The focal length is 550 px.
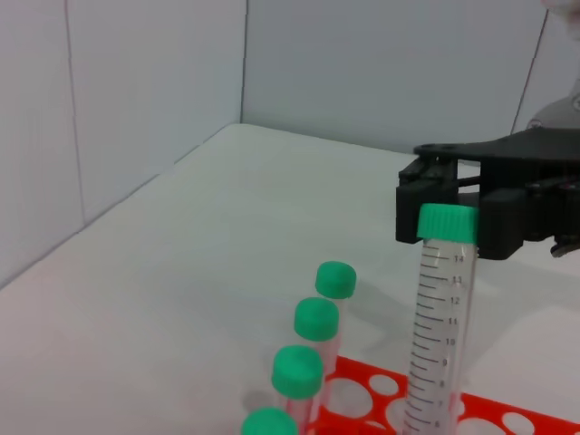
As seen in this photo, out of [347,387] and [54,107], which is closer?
[347,387]

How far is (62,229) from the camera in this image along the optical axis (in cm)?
48.6

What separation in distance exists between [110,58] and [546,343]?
43.5 centimetres

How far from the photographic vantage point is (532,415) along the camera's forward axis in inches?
11.79

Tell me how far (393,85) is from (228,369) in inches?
19.74

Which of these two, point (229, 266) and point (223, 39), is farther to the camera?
point (223, 39)

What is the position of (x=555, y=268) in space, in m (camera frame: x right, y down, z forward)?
(0.266, 0.048, 0.546)

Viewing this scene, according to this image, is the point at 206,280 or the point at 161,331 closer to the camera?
the point at 161,331

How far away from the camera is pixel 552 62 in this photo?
0.679 metres

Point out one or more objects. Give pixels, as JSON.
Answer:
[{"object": "tube", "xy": [437, 317]}]

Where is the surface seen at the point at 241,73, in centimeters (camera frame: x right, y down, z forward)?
(-6.0, -20.9, 79.2)

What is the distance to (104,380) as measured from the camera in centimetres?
35.8

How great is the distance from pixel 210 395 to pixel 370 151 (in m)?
0.494

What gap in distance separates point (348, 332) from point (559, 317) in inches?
7.55

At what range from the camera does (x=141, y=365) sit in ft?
1.222

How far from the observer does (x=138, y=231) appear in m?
0.518

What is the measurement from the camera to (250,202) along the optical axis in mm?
596

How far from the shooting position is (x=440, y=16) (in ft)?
2.273
